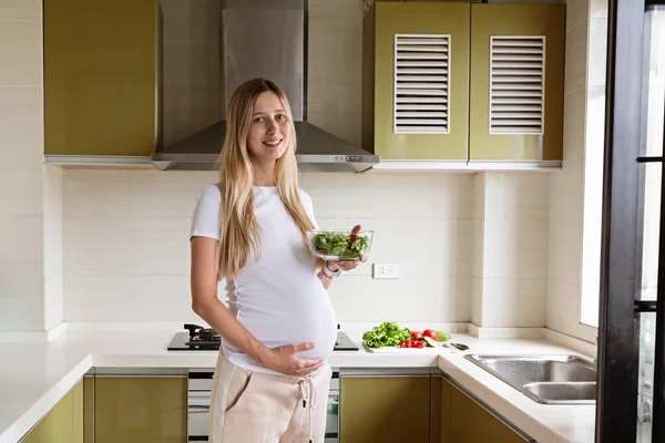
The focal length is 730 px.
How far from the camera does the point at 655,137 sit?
5.34ft

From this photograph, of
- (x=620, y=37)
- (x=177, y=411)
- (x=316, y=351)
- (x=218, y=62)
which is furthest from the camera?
(x=218, y=62)

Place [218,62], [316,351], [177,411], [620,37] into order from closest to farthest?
1. [620,37]
2. [316,351]
3. [177,411]
4. [218,62]

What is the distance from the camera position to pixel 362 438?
2938 millimetres

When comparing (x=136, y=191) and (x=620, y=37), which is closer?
(x=620, y=37)

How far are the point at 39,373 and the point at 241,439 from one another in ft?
3.11

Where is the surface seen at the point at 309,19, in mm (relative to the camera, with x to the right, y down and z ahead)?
(-107, -953, 3428)

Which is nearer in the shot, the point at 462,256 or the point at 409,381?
the point at 409,381

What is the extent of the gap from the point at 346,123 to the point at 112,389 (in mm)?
1574

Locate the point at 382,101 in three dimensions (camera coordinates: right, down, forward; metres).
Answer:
(0.22, -0.52, 3.12)

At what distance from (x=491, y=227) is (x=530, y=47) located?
823 millimetres

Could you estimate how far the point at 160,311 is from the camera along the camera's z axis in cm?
342

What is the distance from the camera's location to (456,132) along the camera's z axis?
314 centimetres

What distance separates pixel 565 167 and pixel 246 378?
186 cm

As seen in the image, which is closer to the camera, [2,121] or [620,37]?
[620,37]

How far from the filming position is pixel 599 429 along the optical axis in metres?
1.66

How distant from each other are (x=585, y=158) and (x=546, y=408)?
49.0 inches

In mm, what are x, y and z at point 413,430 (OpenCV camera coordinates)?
(331, 850, 2961)

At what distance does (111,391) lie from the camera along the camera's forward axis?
2848 mm

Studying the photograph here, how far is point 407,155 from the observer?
123 inches

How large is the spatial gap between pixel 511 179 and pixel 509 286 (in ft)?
1.63

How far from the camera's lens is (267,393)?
6.45ft

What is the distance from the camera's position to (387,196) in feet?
11.5
